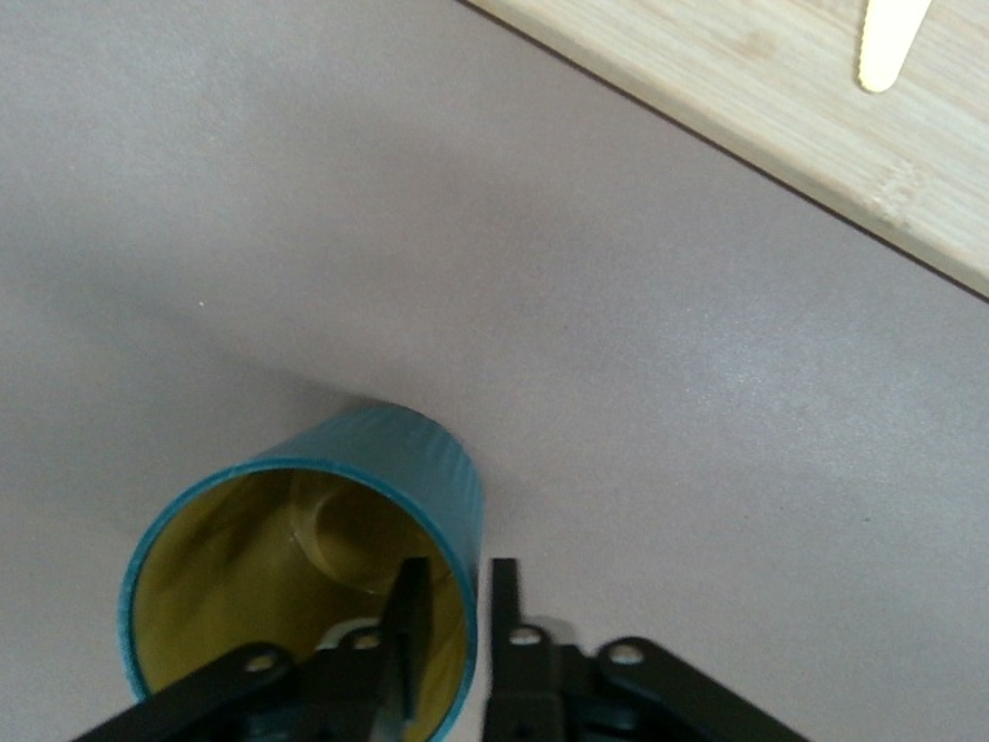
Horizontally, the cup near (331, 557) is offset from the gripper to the left.
